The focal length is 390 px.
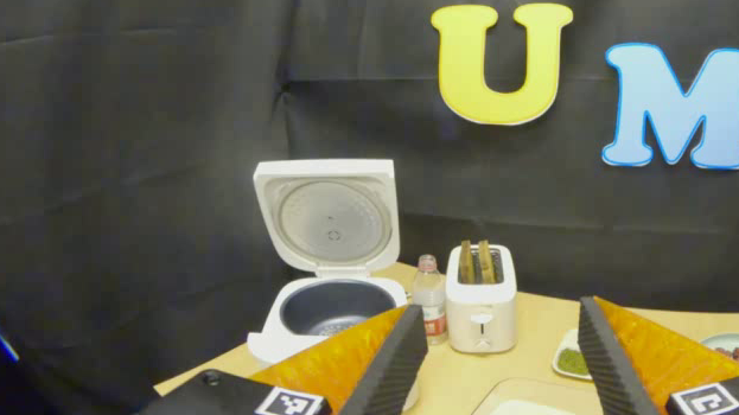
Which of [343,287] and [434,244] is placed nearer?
[343,287]

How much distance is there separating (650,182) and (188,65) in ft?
4.096

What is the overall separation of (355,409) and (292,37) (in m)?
1.318

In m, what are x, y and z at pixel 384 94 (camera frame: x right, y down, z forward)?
(0.033, -0.356, 1.021)

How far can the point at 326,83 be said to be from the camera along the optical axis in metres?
1.132

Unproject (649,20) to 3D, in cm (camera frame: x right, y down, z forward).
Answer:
(58.5, -45.5, 55.4)

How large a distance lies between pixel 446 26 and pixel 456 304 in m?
0.749

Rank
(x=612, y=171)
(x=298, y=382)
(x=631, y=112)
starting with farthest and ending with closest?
(x=612, y=171), (x=631, y=112), (x=298, y=382)

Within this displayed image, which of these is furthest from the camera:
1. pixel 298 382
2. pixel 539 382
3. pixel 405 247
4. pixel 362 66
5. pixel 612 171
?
pixel 405 247

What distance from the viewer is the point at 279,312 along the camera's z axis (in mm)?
683

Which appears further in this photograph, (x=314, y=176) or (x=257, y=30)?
(x=257, y=30)

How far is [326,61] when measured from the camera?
111.0cm

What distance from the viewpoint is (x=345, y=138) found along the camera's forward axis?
1.158 meters

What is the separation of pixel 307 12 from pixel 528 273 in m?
1.163

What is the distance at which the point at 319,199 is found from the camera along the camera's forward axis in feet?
2.321

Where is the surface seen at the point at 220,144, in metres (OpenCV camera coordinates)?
(-0.455, -0.182, 1.058)

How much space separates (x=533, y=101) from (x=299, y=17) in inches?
34.00

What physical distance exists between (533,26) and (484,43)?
0.135 m

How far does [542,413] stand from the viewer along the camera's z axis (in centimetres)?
49.2

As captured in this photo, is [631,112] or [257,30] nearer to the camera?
[631,112]

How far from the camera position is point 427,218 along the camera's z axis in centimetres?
110.0

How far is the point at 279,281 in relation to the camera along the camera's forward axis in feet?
4.184

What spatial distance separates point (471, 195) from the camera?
987 millimetres
